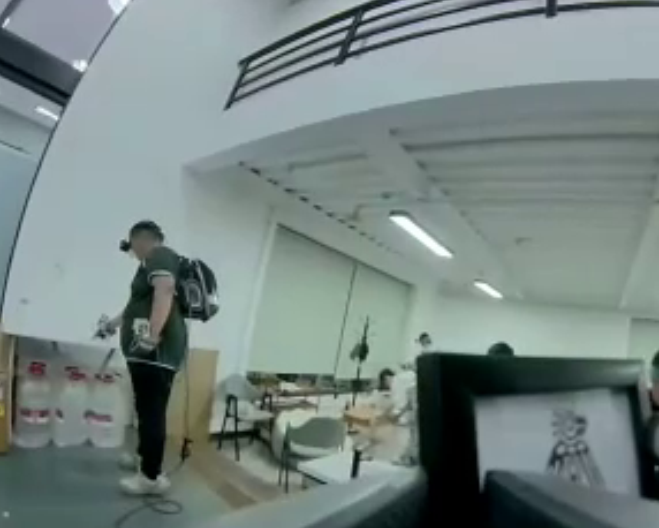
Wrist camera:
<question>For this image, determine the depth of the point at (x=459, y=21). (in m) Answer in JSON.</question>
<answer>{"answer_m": 1.93}</answer>
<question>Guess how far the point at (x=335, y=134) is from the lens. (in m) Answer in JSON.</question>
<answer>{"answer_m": 2.27}</answer>
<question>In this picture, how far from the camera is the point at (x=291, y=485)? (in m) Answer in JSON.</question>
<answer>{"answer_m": 2.84}</answer>
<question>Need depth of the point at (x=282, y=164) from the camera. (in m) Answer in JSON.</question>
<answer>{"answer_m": 3.61}</answer>
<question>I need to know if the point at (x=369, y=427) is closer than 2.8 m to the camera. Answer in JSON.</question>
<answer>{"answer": false}</answer>
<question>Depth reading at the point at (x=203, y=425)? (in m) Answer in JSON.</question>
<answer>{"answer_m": 3.67}</answer>
